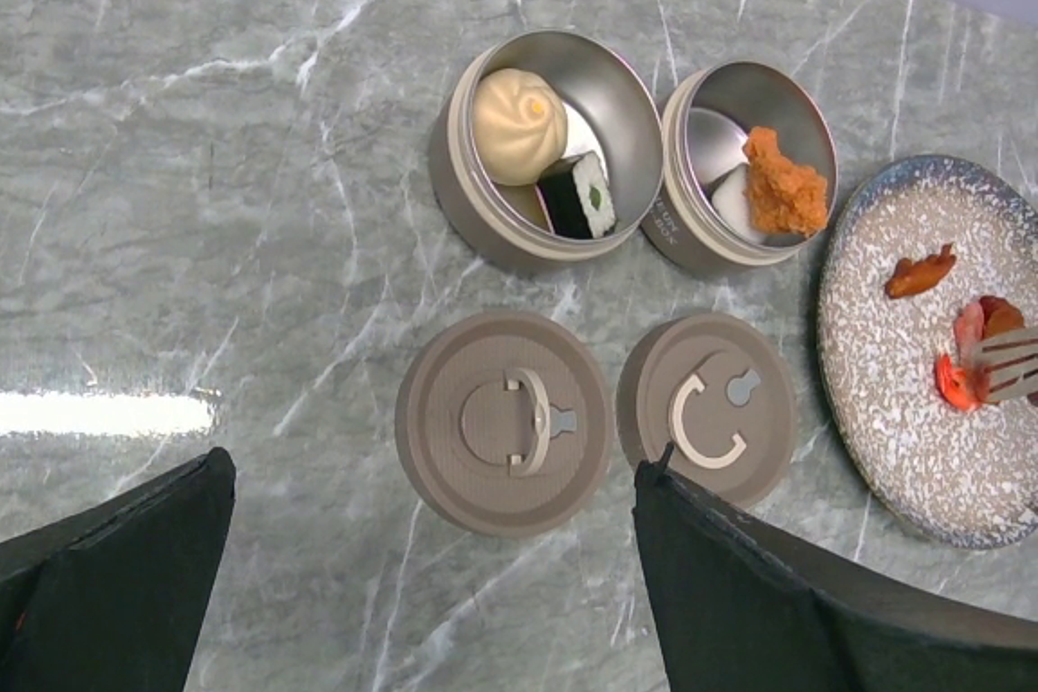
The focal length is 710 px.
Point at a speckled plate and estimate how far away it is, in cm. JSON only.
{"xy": [956, 474], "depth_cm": 48.0}
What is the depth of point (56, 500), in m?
0.299
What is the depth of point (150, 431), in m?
0.314
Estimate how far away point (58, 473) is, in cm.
30.0
